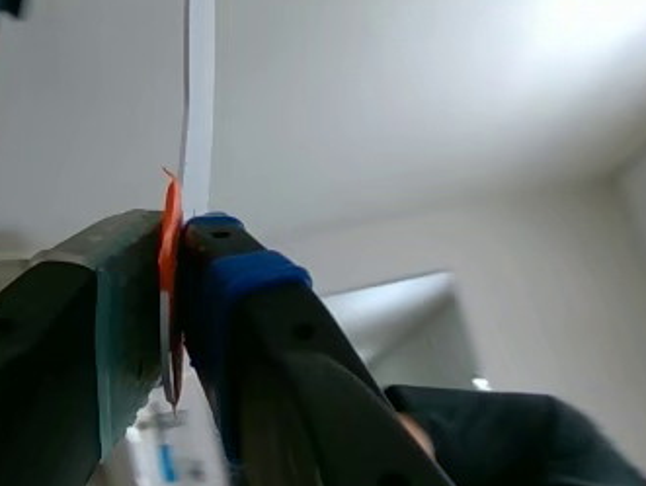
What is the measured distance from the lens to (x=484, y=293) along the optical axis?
264.0 centimetres

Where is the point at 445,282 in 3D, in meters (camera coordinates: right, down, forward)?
(0.412, 0.131, 2.655)

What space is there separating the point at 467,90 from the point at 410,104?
0.464 ft

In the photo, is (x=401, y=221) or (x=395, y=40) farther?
(x=401, y=221)

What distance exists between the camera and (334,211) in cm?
247.8

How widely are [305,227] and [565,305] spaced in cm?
90.5

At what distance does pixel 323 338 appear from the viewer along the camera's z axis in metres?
0.092

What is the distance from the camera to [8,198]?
185.8cm

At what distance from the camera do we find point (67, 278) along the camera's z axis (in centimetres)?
9.4

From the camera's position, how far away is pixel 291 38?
5.019ft

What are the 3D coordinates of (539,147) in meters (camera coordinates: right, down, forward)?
(0.644, -0.288, 2.351)

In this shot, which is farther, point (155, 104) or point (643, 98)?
point (643, 98)

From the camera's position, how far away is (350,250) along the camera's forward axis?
8.726ft

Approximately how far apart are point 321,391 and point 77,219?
6.885 feet

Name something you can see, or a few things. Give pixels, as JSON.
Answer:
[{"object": "paddle", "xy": [200, 30]}]

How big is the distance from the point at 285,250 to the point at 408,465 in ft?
8.445

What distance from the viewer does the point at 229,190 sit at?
216.1 centimetres
